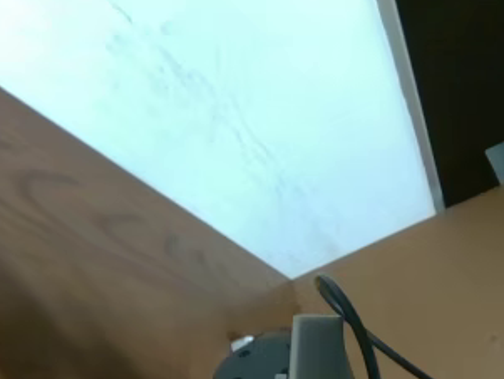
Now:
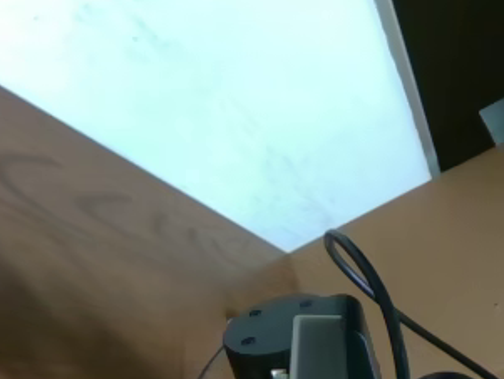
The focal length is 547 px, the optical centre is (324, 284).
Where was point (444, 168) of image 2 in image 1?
[448, 204]
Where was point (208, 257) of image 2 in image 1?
[214, 279]
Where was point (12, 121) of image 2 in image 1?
[38, 140]
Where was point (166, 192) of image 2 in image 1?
[178, 214]
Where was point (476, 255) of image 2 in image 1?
[477, 291]
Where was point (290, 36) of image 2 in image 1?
[307, 72]
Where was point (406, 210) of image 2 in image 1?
[409, 243]
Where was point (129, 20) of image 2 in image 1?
[156, 52]
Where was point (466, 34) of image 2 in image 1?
[475, 78]
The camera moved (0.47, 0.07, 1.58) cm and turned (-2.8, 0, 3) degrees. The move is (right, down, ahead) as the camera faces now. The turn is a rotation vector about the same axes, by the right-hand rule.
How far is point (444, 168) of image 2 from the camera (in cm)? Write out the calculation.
Match in image 1: (448, 204)
Lens distortion: small
Corrected for the turn = (448, 204) rotated by (2.8, 0, -3) degrees = (444, 170)
Parallax in y = 170 - 168 = 2 px, too small to triangulate
Estimated depth: about 114.9 cm
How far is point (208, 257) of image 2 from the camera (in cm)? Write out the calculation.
Match in image 1: (214, 279)
Lens distortion: small
Corrected for the turn = (214, 279) rotated by (2.8, 0, -3) degrees = (213, 258)
Parallax in x = 213 - 208 = 5 px, too small to triangulate
Estimated depth: about 81.7 cm
